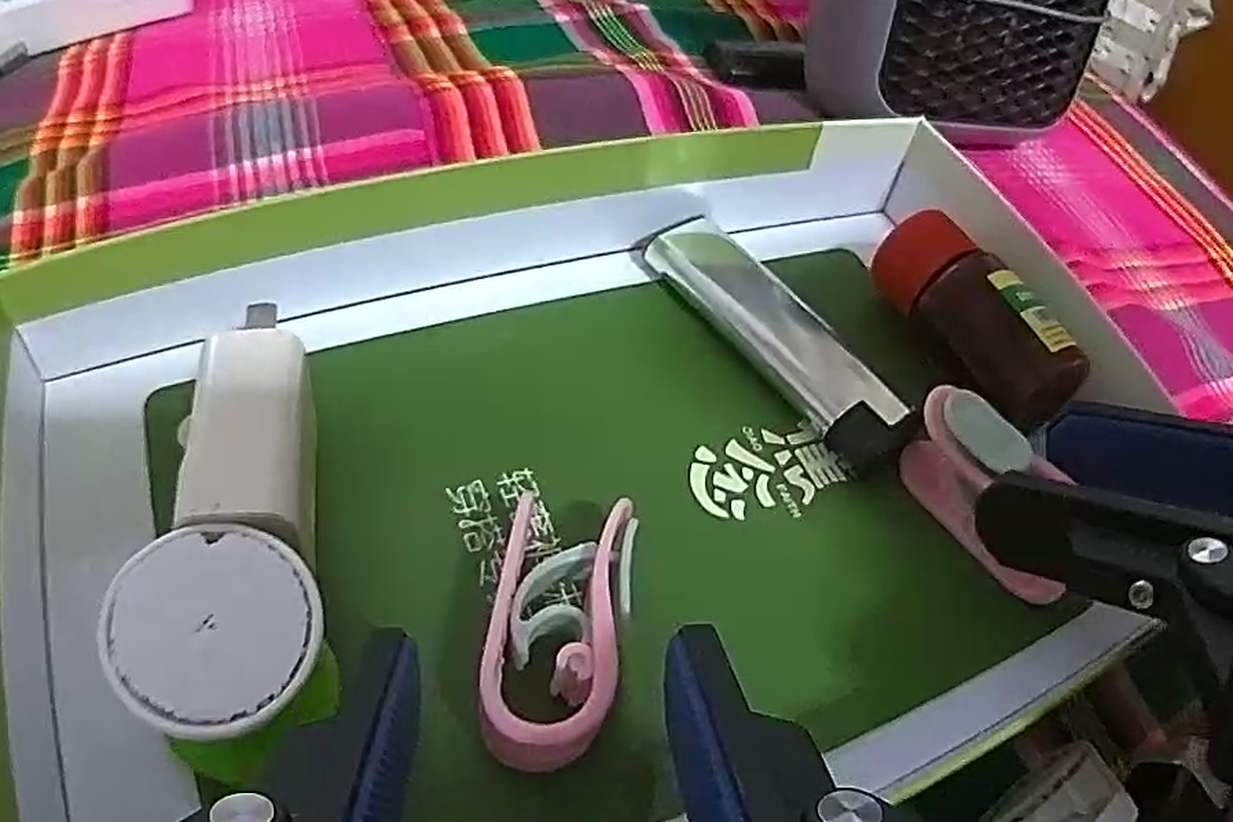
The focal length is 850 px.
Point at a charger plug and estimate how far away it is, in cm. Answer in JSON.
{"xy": [253, 441], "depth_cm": 13.1}
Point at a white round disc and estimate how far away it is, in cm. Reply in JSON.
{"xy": [212, 627], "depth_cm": 11.2}
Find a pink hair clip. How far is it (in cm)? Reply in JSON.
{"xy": [556, 648], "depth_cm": 14.0}
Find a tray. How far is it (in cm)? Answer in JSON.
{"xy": [17, 490], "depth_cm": 14.4}
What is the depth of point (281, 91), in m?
0.259
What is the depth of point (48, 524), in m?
0.153
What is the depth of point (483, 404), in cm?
17.9
